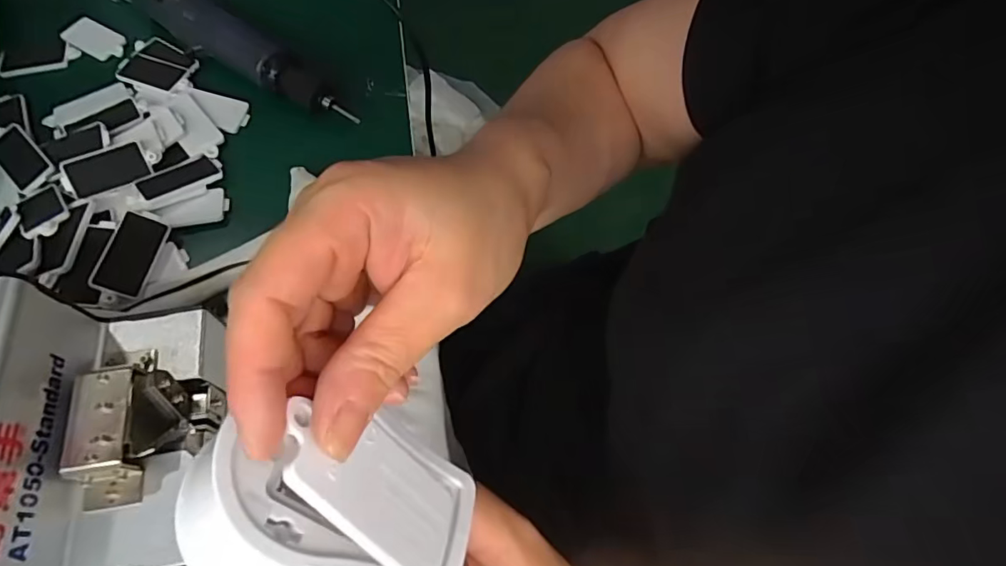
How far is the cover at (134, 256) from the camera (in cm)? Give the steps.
Edges: (152, 216), (113, 294)
Physical size ≈ 6.3 cm
Size in pixels = √((152 − 113)² + (294 − 216)²) = 87 px
Focal length ≈ 530 px
Distance from the camera = focal length × physical size / size in pixels = 530 × 6.3 / 87 = 38.4 cm
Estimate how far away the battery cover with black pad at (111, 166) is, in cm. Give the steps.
Edges: (66, 184), (146, 156)
Physical size ≈ 6.7 cm
Size in pixels = √((146 − 66)² + (184 − 156)²) = 85 px
Distance from the camera = focal length × physical size / size in pixels = 530 × 6.7 / 85 = 41.8 cm
